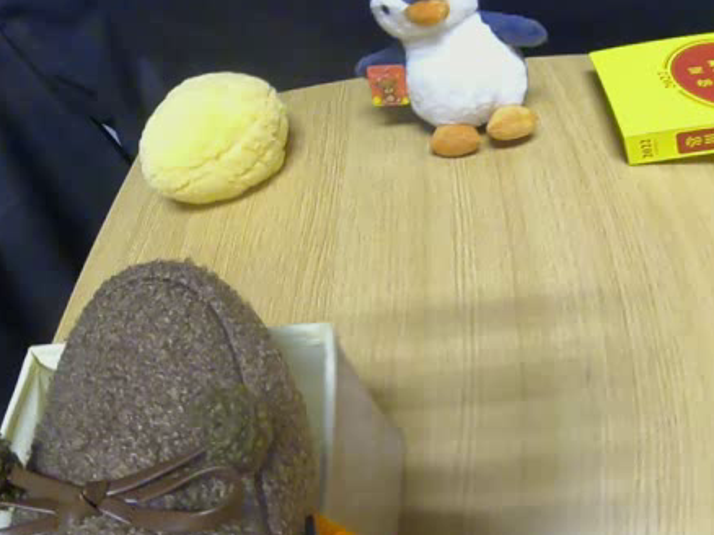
[request] To help a person at the camera spot the penguin plush seen at (467, 74), should I tell them it's left or right of the yellow bun-shaped plush seen at (212, 142)?
a. left
b. right
[reply] b
[request] Someone faces the lens and wants the yellow bun-shaped plush seen at (212, 142). Starting from the penguin plush seen at (467, 74), which way should they reach, their left or right?
a. left
b. right
[reply] b
